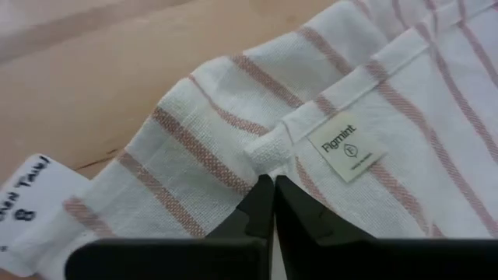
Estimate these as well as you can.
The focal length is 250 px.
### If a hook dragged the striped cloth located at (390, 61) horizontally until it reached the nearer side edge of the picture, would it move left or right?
right

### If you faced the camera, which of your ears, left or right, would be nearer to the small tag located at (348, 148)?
left

